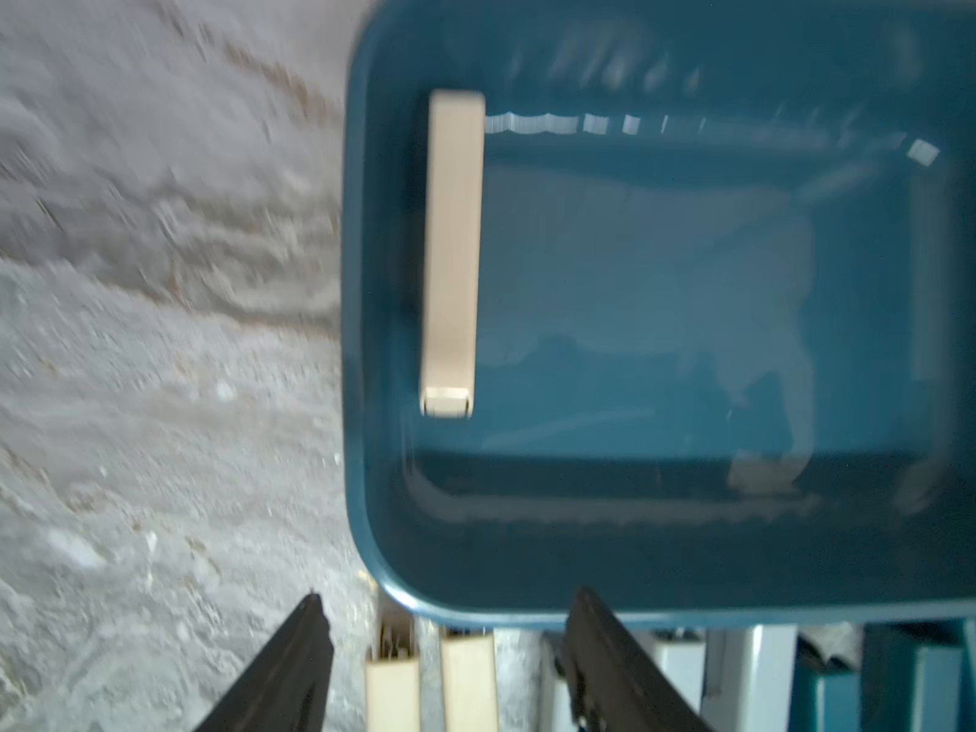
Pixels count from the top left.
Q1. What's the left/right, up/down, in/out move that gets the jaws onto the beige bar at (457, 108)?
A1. 0.3 cm to the right, 10.4 cm up and 16.0 cm forward.

